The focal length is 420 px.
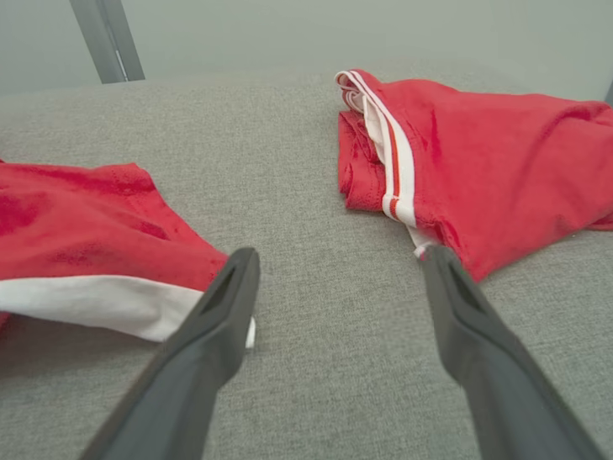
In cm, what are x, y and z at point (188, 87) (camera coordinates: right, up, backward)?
(-10.5, 12.7, -37.1)

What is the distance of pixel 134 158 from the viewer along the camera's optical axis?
285 millimetres

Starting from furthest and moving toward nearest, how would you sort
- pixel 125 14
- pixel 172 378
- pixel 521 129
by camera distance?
1. pixel 125 14
2. pixel 521 129
3. pixel 172 378

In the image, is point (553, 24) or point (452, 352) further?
point (553, 24)

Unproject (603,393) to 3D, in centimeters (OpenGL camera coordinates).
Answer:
(12.3, -6.8, -16.5)

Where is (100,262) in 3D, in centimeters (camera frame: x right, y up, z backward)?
(-8.0, -1.3, -16.2)

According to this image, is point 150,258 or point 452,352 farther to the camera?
point 150,258

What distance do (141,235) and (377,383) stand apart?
0.12 m

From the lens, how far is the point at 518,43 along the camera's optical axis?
74.4 centimetres

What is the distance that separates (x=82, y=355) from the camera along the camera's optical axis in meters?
0.18

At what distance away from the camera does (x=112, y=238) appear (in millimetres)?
165

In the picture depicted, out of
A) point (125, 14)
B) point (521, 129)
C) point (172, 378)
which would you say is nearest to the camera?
point (172, 378)

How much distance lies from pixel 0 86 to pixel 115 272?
0.68 m

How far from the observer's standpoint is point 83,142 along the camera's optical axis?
30.7 cm

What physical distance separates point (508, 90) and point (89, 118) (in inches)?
14.40

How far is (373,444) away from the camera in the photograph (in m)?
0.15

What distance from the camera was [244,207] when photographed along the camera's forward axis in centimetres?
24.6

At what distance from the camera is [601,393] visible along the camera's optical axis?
16.5cm

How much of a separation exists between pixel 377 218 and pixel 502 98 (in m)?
0.15

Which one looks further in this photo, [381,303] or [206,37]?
[206,37]

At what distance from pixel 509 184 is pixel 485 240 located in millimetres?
44

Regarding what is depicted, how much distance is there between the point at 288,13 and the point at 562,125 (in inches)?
20.19

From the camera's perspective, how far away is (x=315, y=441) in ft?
0.51
